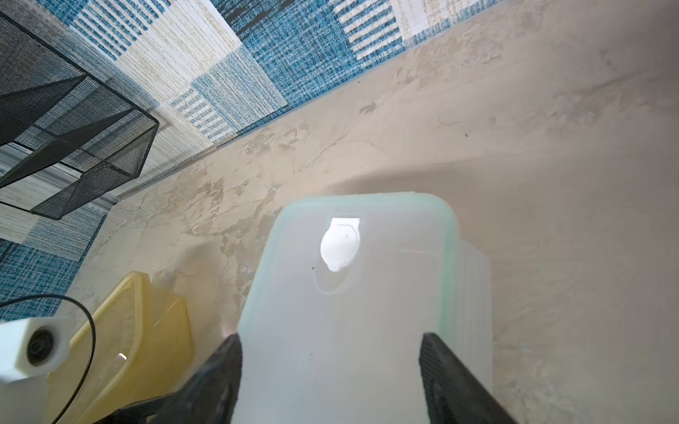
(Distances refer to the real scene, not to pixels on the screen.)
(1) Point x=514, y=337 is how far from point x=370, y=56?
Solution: 37.4 cm
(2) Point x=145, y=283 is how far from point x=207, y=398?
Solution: 29.5 cm
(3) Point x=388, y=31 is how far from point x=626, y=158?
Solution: 30.2 cm
